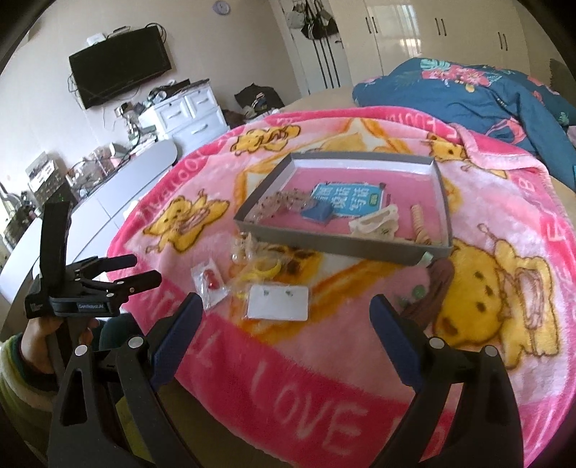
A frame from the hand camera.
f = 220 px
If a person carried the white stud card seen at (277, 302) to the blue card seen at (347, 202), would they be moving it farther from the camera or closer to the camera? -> farther
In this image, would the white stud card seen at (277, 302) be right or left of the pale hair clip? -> left
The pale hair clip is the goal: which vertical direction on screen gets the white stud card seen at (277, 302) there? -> up
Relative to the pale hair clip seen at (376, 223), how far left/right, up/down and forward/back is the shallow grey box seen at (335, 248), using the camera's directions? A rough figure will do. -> left by 0.05 m, down by 0.03 m, forward by 0.01 m
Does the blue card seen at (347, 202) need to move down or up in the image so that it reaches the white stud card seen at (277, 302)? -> down
